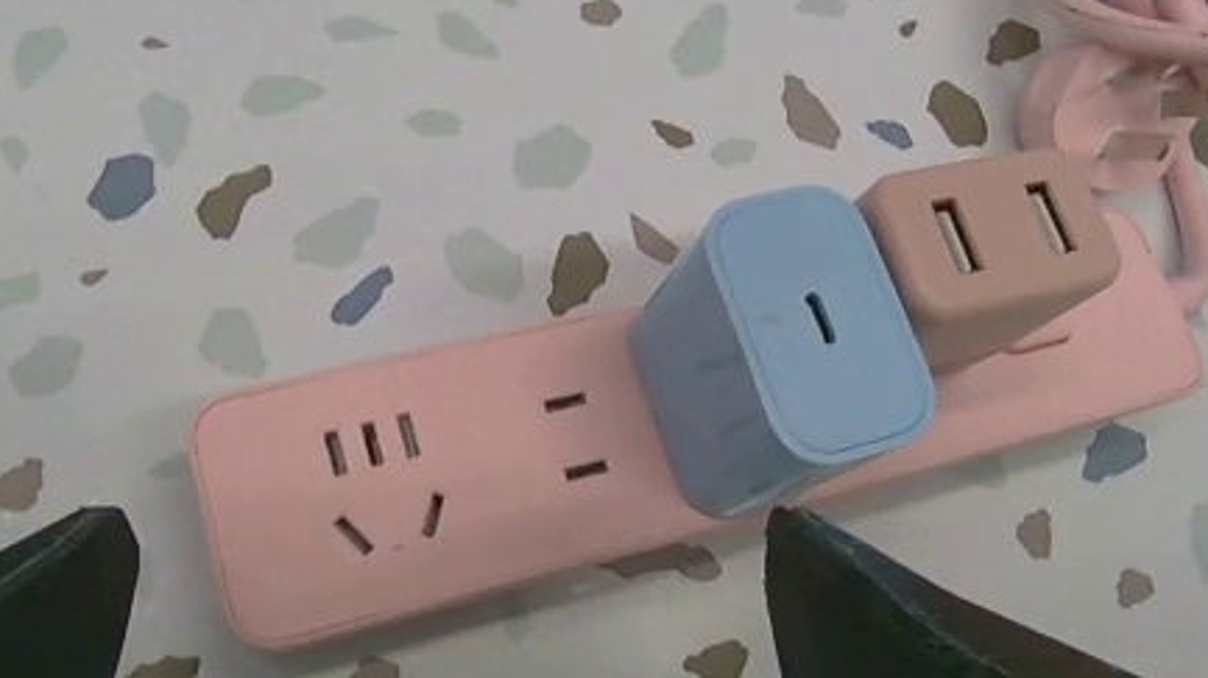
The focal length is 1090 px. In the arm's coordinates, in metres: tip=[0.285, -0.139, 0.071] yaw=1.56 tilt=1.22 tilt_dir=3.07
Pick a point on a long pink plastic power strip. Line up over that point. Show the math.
Long pink plastic power strip: pixel (436, 514)
Spot straight below the gripper: (420, 578)
Gap right in the image ≈ 0.003 m
Gap up in the image ≈ 0.011 m
Image right, in the arm's axes = (cos(yaw), sin(yaw)) = (cos(1.56), sin(1.56)) = (0.011, 1.000)
Image up, in the arm's axes = (-sin(yaw), cos(yaw)) = (-1.000, 0.011)
Move = gap right * image right + gap up * image up = 0.003 * (0.011, 1.000) + 0.011 * (-1.000, 0.011) = (-0.011, 0.003) m
New position = tip + move = (0.285, -0.139) + (-0.011, 0.003) = (0.274, -0.136) m
Distance to move = sqrt((-0.011)^2 + 0.003^2) = 0.011 m
Lined up to begin with (within 0.02 m)? 0.011 < 0.02, so yes
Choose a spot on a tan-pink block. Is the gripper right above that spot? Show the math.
Tan-pink block: pixel (991, 246)
Spot straight below the gripper: (420, 578)
Gap right in the image ≈ 0.083 m
Gap up in the image ≈ 0.045 m
Image right, in the arm's axes = (cos(yaw), sin(yaw)) = (cos(1.56), sin(1.56)) = (0.011, 1.000)
Image up, in the arm's axes = (-sin(yaw), cos(yaw)) = (-1.000, 0.011)
Move = gap right * image right + gap up * image up = 0.083 * (0.011, 1.000) + 0.045 * (-1.000, 0.011) = (-0.044, 0.083) m
New position = tip + move = (0.285, -0.139) + (-0.044, 0.083) = (0.241, -0.056) m
Distance to move = sqrt((-0.044)^2 + 0.083^2) = 0.094 m
Lined up (within 0.02 m)? 0.094 >= 0.02, so no
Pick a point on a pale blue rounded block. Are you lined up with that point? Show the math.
Pale blue rounded block: pixel (782, 358)
Spot straight below the gripper: (420, 578)
Gap right in the image ≈ 0.048 m
Gap up in the image ≈ 0.026 m
Image right, in the arm's axes = (cos(yaw), sin(yaw)) = (cos(1.56), sin(1.56)) = (0.011, 1.000)
Image up, in the arm's axes = (-sin(yaw), cos(yaw)) = (-1.000, 0.011)
Move = gap right * image right + gap up * image up = 0.048 * (0.011, 1.000) + 0.026 * (-1.000, 0.011) = (-0.025, 0.048) m
New position = tip + move = (0.285, -0.139) + (-0.025, 0.048) = (0.260, -0.091) m
Distance to move = sqrt((-0.025)^2 + 0.048^2) = 0.054 m
Lined up (within 0.02 m)? 0.054 >= 0.02, so no
